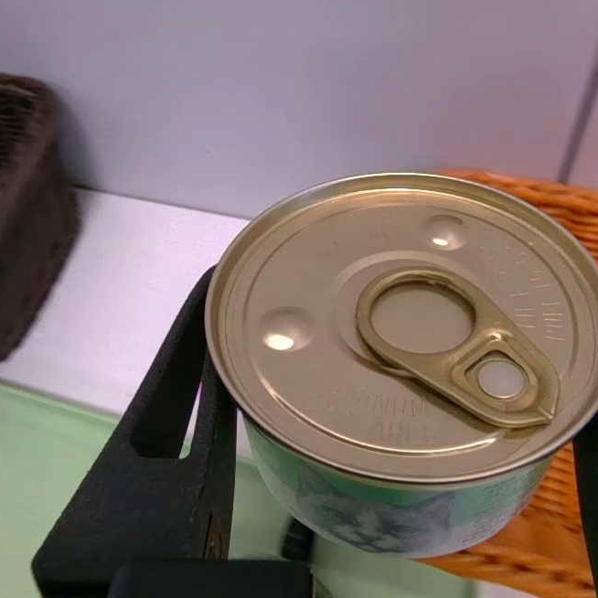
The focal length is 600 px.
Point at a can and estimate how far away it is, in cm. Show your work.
Position in the image: (413, 317)
Edge pixels: (241, 232), (549, 461)
Size in pixels = sqrt((549 - 241)^2 + (461 - 232)^2) = 384 px
True size ≈ 6.8 cm
Distance = focal length * true size / size in pixels = 600 * 6.8 / 384 = 10.6 cm
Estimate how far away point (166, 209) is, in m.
0.443
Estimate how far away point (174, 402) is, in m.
0.097
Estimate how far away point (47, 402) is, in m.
0.364
